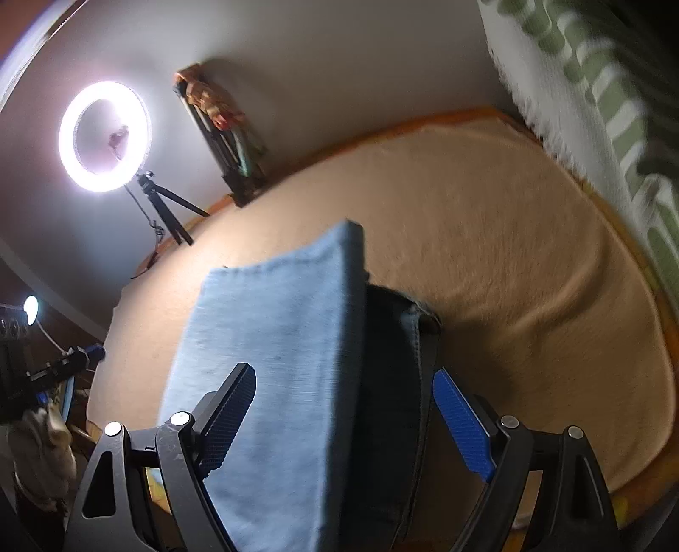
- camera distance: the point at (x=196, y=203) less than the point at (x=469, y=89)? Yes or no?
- No.
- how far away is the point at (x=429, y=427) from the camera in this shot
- 15.1 centimeters.
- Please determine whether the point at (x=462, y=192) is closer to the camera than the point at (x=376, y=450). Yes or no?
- No.
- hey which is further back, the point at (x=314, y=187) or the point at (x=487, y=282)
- The point at (x=314, y=187).
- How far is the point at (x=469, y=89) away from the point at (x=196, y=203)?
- 68.2 centimeters.
